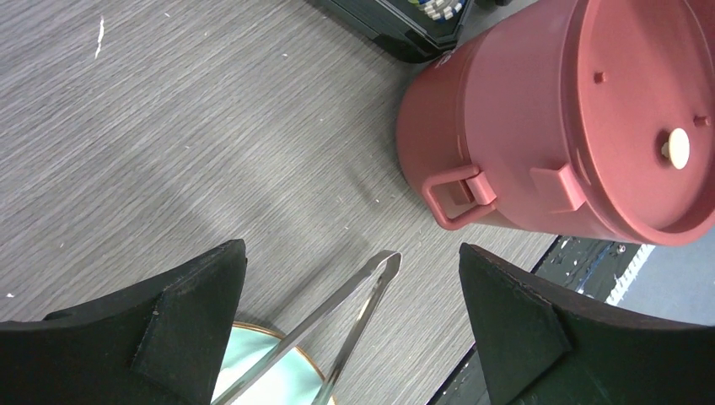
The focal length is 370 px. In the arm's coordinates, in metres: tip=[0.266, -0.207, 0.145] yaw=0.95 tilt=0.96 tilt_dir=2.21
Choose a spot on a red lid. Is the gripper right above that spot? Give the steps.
Red lid: pixel (644, 71)
Spot straight below the gripper: (282, 231)
Error right in the picture ≈ 0.145 m
Error up in the picture ≈ 0.086 m
Picture right, in the arm's axes = (cos(yaw), sin(yaw)) = (cos(0.95), sin(0.95)) = (0.582, 0.813)
Picture up, in the arm's axes = (-sin(yaw), cos(yaw)) = (-0.813, 0.582)
Move = error right × picture right + error up × picture up = 0.145 × (0.582, 0.813) + 0.086 × (-0.813, 0.582) = (0.014, 0.168) m
Goal = tip + move = (0.266, -0.207) + (0.014, 0.168) = (0.280, -0.039) m
Length of the move = √(0.014² + 0.168²) = 0.169 m
Lined up (within 0.02 m)? 0.169 ≥ 0.02, so no
